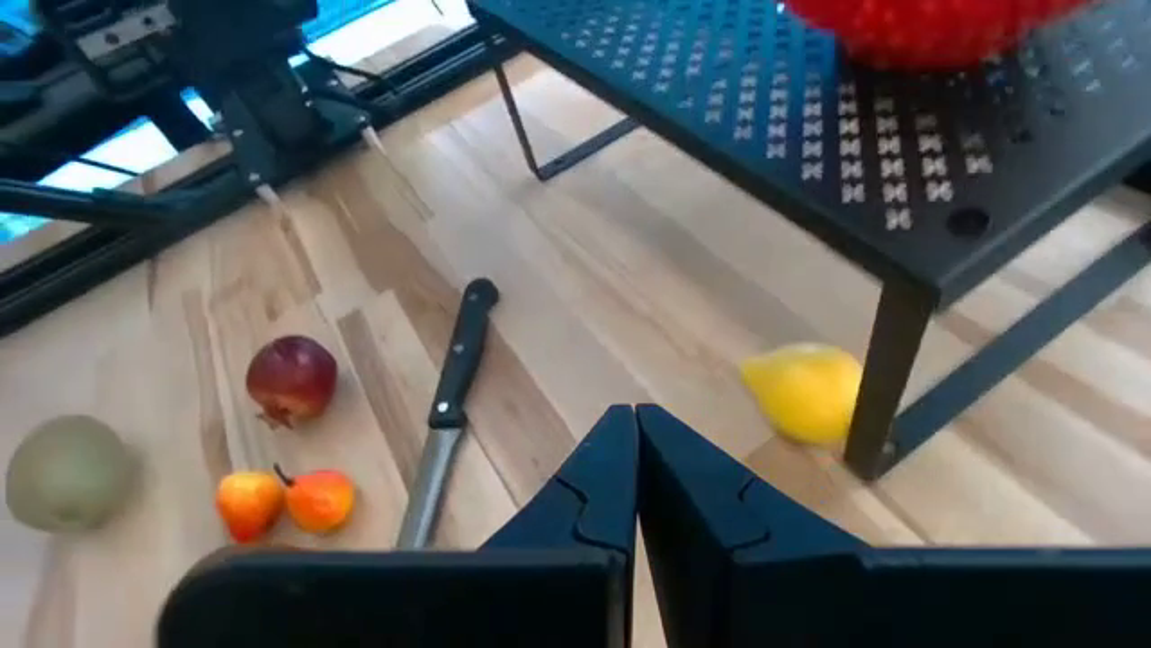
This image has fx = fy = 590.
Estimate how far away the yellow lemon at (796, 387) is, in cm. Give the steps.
True size ≈ 4.1 cm
Endpoints: (785, 433), (807, 344)
Size in pixels = √((807 − 785)² + (433 − 344)²) = 92 px
Distance = focal length × true size ÷ size in pixels = 590 × 4.1 ÷ 92 = 26.3 cm
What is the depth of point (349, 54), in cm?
68.0
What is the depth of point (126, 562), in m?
0.322
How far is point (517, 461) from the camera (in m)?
0.303
